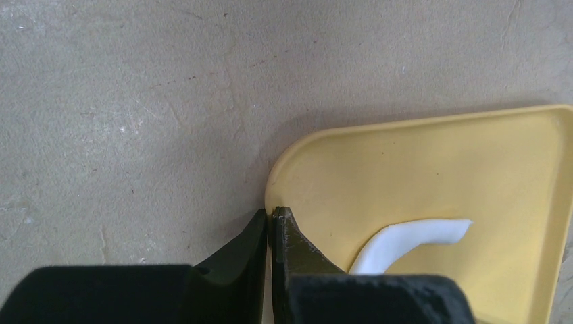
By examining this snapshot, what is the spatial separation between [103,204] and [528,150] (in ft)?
0.83

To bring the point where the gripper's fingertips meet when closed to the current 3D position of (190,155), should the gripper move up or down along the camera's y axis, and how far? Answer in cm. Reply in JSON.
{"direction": "up", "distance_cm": 2.8}

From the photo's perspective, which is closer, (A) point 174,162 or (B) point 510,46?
(A) point 174,162

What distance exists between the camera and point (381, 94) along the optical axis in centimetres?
15.5

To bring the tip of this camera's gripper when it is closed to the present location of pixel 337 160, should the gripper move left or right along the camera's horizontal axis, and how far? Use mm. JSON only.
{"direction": "right", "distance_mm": 33}

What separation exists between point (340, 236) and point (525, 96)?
15.1cm

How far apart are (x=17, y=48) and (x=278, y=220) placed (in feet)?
0.39

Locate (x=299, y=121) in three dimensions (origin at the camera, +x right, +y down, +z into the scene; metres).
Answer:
(0.004, -0.021, 0.145)

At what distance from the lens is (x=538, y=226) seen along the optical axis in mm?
218

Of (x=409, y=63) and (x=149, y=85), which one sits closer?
(x=149, y=85)

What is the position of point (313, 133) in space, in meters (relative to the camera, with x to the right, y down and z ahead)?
(0.011, -0.015, 0.147)

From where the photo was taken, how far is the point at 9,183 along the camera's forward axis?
116 millimetres

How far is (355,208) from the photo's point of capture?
165 mm

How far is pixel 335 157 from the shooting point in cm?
15.4

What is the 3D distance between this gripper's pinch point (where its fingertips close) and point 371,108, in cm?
7.5

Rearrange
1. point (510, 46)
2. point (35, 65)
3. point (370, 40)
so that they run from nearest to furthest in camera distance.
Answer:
point (35, 65) → point (370, 40) → point (510, 46)

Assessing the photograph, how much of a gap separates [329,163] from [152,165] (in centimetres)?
8.6

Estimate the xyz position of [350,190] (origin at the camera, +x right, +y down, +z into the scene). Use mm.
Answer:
(33, 14, 161)

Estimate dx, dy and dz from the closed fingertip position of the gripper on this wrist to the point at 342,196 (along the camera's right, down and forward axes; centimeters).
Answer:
(3.7, -0.6, 1.3)

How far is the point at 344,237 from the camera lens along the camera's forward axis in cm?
16.8

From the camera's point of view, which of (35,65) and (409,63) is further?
(409,63)

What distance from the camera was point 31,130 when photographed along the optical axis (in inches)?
4.50

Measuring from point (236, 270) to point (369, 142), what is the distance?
10.8 cm

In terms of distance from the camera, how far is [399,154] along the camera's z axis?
16.5 cm

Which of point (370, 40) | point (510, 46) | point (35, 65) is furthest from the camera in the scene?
point (510, 46)

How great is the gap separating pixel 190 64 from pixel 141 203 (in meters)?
0.07

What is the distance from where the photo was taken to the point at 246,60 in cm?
13.1
